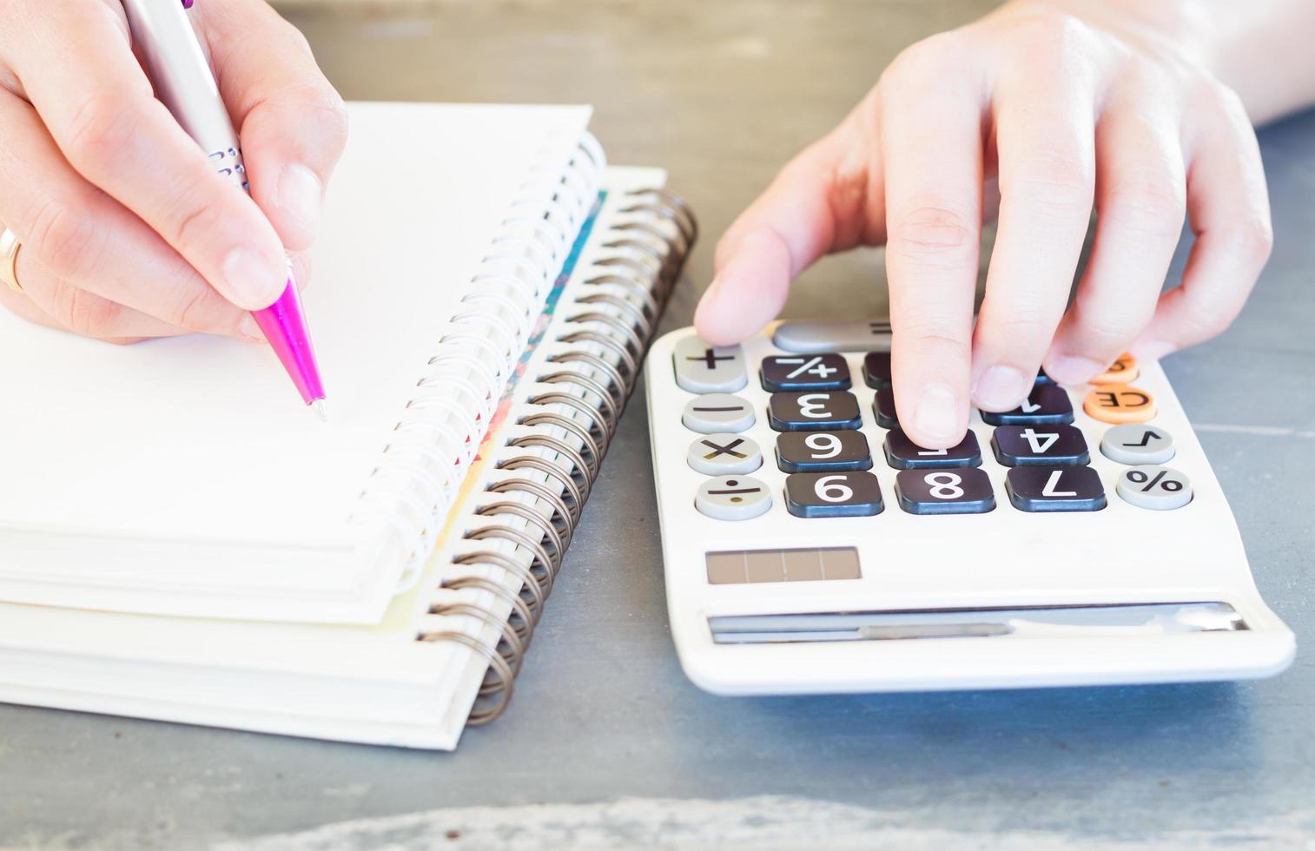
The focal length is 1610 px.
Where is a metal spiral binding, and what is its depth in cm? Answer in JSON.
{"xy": [558, 422], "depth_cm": 31.6}
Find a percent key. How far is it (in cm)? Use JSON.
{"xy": [1155, 488], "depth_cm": 30.4}
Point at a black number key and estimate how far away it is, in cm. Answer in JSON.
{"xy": [833, 495], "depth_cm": 30.4}
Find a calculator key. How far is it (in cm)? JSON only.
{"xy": [831, 336], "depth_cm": 35.2}
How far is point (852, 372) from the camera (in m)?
0.345
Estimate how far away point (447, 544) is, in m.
0.291
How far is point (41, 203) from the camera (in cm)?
28.5
